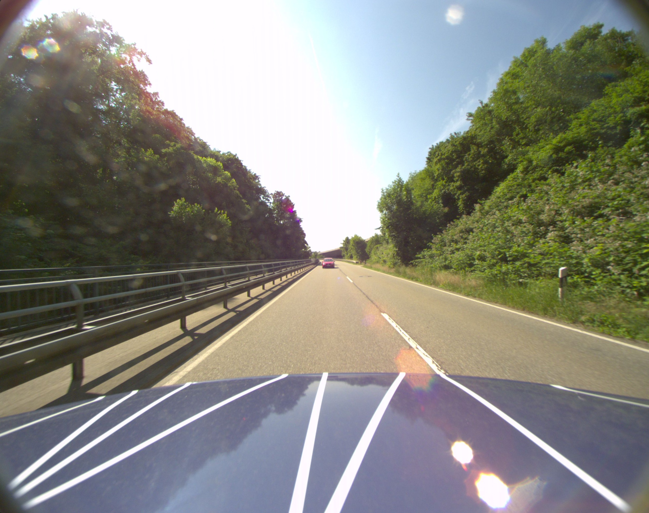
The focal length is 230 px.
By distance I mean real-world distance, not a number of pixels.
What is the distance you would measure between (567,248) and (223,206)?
104 ft

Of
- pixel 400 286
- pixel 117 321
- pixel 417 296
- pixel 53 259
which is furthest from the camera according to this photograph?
pixel 53 259

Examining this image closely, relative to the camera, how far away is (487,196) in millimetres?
16226

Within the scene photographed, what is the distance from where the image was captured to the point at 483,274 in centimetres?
971

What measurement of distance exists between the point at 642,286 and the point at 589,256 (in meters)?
1.85

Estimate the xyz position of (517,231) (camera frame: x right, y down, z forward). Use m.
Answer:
(8.60, -1.23, 10.25)

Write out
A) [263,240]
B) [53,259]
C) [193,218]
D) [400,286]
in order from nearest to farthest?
[400,286] < [53,259] < [193,218] < [263,240]

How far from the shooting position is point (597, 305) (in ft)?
16.1

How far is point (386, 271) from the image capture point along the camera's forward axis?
2223cm

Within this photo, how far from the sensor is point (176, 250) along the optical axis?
19.8m

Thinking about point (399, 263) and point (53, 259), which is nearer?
point (53, 259)

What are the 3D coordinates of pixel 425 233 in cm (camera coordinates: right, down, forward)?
(833, -211, 1915)

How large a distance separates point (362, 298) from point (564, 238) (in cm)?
759

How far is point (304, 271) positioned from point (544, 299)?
68.6 ft

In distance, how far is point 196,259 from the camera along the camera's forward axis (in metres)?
20.5

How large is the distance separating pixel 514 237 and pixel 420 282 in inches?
196

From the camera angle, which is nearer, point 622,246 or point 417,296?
point 622,246

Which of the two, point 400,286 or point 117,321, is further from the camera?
point 400,286

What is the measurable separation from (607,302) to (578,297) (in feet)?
1.69

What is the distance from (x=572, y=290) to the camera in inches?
231

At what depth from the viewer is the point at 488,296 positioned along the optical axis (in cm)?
765

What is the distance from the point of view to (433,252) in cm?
1618

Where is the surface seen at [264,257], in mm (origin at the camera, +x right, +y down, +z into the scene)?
(-11881, -269, 44213)
